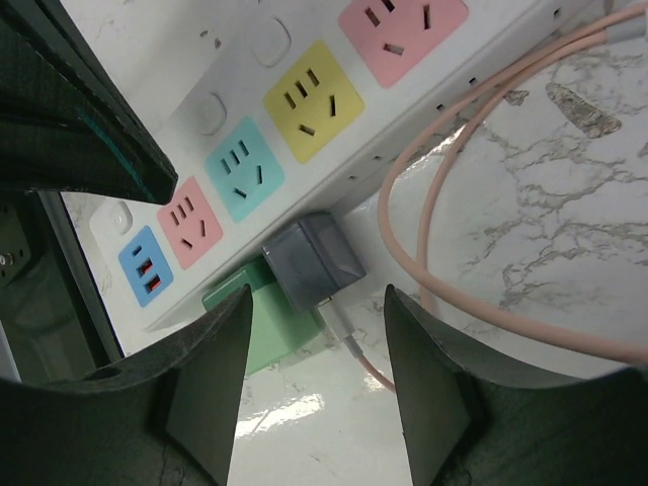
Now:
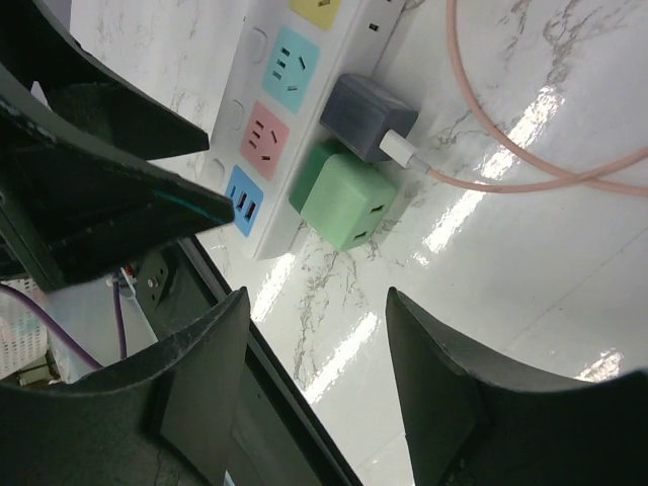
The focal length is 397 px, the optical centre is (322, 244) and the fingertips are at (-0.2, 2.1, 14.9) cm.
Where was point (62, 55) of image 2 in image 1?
out of view
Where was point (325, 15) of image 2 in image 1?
[304, 144]
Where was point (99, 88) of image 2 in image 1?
out of view
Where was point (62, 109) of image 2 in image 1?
out of view
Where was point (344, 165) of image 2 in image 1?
[274, 303]
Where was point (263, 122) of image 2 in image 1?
[194, 204]
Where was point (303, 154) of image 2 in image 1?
[231, 266]
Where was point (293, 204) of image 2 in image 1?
[204, 303]
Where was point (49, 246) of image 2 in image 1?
out of view
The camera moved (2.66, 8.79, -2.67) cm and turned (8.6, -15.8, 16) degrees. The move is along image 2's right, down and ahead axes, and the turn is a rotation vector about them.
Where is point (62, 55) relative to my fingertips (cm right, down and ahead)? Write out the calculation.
In image 1: out of view, so can't triangulate
Depth by eye ≈ 19.3 cm
Right of the camera ≈ -12.8 cm
Down from the camera ≈ -9.3 cm
From the fingertips = (right, down, depth) − fingertips = (-12.8, -9.3, 19.3) − (-0.2, 2.1, 14.9) = (-12.6, -11.4, 4.4) cm
Would the fingertips close on that exact spot? no
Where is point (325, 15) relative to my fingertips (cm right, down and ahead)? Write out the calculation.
In image 1: (304, 144)
Lens distortion: small
Without the rotation = (304, 144) rotated by (-8.6, 15.8, -16) degrees = (394, 197)
Shift in y = 197 − 15 = 182 px
Pixels from centre = 197 − 244 = -47 px
Depth = (focal length × move down − pixels from centre × move ahead) / shift = (397 × 8.79 − (-47) × (-2.67)) / 182 = (3489.63 − 125.49) / 182 = 3364.14 / 182 = 18.5 cm
Right of the camera = (x − centre x) × depth / focal length = (325 − 322) × 18.5 / 397 = 0.1 cm
Down from the camera = (y − centre y) × depth / focal length = (15 − 244) × 18.5 / 397 = -10.7 cm
From the fingertips = (right, down, depth) − fingertips = (0.1, -10.7, 18.5) − (-0.2, 2.1, 14.9) = (0.3, -12.8, 3.6) cm
Would the fingertips close on that exact spot? no
